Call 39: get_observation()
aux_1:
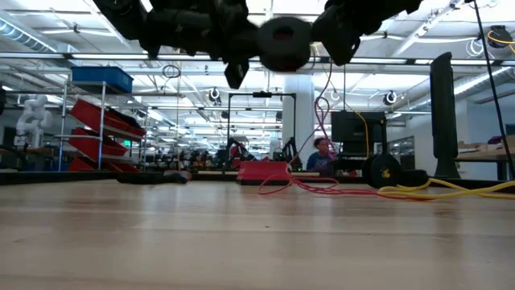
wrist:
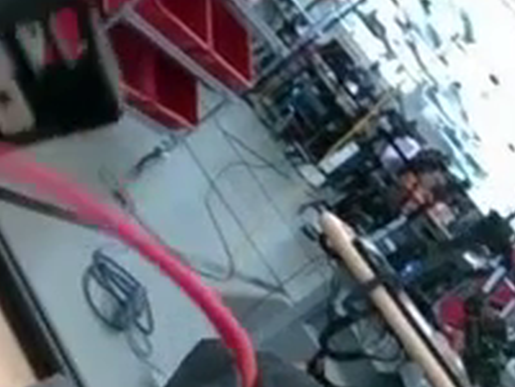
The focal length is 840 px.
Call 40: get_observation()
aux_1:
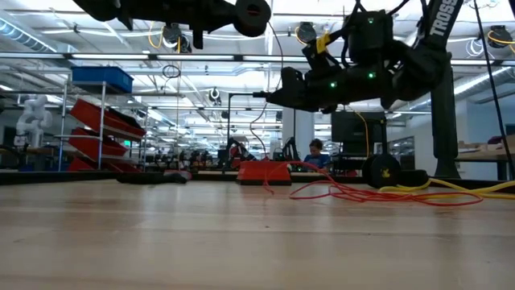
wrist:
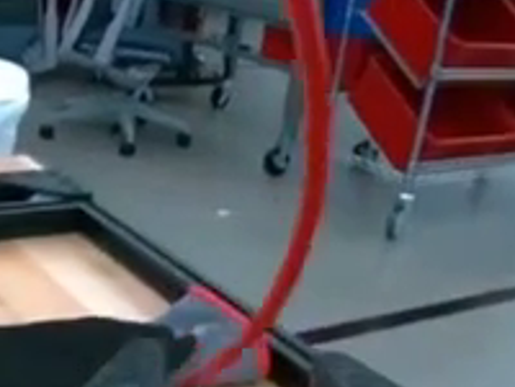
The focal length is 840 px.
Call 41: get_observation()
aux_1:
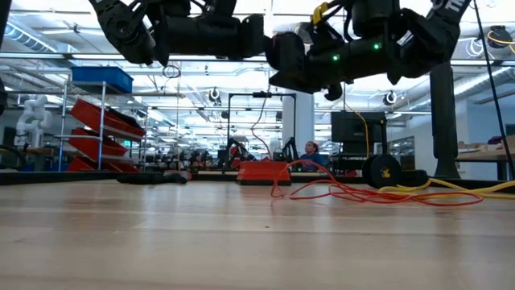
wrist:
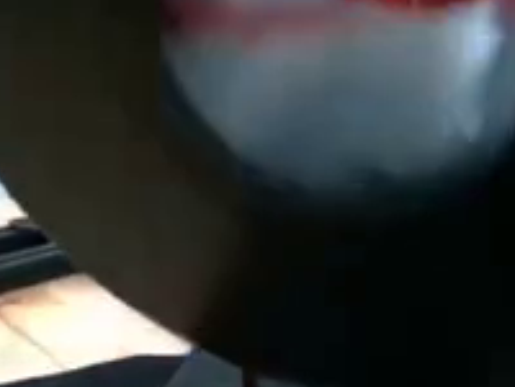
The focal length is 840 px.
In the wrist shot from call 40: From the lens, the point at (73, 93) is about 3.86 m away.
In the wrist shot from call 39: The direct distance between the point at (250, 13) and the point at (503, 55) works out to 1.36 m.
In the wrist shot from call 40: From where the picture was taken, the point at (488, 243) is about 3.13 m away.
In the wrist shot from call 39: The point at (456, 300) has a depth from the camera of 3.04 m.
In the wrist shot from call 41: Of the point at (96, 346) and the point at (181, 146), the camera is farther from the point at (96, 346).
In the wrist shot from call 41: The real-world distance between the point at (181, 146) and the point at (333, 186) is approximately 0.01 m.
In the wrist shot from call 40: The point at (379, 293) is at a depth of 2.53 m.
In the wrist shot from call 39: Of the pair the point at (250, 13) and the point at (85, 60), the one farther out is the point at (250, 13).
